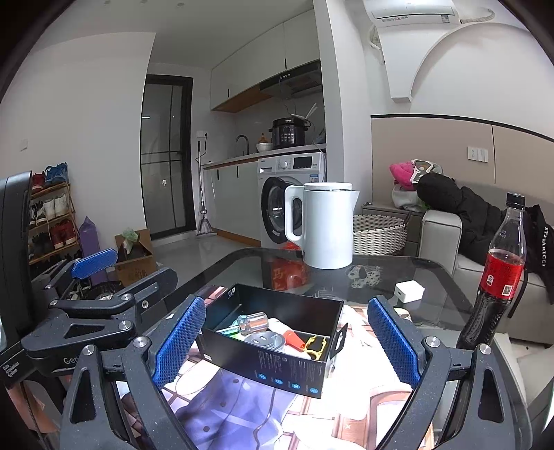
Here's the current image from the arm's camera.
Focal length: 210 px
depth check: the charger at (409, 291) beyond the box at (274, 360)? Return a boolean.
True
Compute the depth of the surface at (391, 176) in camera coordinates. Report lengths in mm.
1496 millimetres
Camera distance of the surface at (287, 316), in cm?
31.6 centimetres
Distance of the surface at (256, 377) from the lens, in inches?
8.7 inches
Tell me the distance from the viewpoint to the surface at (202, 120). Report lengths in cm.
230.0 centimetres
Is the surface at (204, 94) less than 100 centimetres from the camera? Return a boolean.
False
